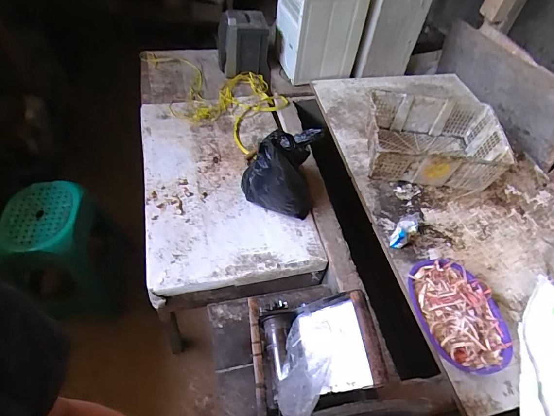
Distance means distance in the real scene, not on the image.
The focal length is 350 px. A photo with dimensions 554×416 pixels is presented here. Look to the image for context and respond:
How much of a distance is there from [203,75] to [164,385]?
4.523 feet

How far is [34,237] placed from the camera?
1173mm

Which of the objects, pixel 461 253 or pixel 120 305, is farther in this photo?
pixel 120 305

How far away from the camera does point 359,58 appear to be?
1.676 m

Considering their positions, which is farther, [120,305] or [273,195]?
[120,305]

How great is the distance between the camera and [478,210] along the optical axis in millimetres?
1259

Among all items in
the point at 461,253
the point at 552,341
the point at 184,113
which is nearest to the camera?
the point at 552,341

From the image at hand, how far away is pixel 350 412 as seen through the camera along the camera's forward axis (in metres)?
0.525

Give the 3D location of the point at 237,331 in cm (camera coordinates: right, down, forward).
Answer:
(-10.4, 32.5, 93.2)

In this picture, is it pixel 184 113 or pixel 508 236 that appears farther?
pixel 184 113

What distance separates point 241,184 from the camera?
4.109ft

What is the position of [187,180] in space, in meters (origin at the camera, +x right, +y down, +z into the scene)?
(-0.319, -0.100, 1.270)

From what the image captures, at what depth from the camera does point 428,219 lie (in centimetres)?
120.8

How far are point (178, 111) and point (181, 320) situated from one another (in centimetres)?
88.8

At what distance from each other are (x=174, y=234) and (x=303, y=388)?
66.4cm

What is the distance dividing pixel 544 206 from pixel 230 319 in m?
1.183

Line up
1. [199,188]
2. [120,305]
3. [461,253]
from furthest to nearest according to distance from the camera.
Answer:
1. [120,305]
2. [199,188]
3. [461,253]

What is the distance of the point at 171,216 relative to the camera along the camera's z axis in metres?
1.150

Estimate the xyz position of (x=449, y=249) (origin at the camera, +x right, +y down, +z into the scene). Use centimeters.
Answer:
(55.5, 13.3, 113.9)

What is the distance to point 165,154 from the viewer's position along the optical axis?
4.375 feet

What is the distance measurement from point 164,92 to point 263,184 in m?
0.759

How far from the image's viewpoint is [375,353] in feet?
2.015

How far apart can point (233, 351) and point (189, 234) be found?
0.392 metres
